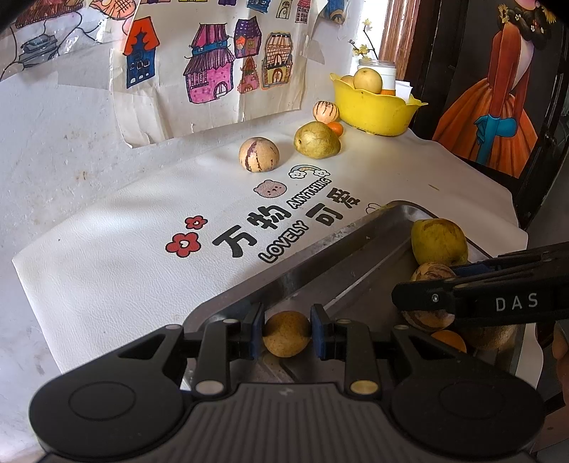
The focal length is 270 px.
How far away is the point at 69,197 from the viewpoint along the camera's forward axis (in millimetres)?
216

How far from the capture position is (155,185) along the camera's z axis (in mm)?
278

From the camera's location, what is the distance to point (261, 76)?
350 mm

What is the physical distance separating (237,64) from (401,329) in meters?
0.371

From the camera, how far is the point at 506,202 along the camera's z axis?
1.320 feet

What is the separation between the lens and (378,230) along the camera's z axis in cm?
25.9

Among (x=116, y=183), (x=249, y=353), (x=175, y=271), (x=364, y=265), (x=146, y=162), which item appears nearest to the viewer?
(x=249, y=353)

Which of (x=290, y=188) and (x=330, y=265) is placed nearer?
(x=330, y=265)

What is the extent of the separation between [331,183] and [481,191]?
34.0cm

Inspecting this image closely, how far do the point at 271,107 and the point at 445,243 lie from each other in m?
0.361

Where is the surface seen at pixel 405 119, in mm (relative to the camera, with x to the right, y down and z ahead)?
(245, -263, 458)

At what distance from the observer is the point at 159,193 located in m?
0.268

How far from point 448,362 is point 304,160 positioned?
343 millimetres

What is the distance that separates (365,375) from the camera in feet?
0.209

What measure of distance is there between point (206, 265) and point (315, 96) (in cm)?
48.0

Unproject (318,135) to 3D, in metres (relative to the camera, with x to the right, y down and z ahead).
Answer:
(0.045, -0.153, 0.338)

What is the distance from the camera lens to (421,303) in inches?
5.56

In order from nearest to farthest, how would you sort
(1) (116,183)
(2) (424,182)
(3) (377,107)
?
(1) (116,183)
(2) (424,182)
(3) (377,107)

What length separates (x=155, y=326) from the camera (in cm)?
16.2

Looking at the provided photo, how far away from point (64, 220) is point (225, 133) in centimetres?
25.8

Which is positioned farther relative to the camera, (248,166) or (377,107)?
(377,107)

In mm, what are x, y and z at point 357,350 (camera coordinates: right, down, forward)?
(22, 33, 76)

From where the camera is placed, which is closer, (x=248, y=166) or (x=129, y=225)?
(x=129, y=225)
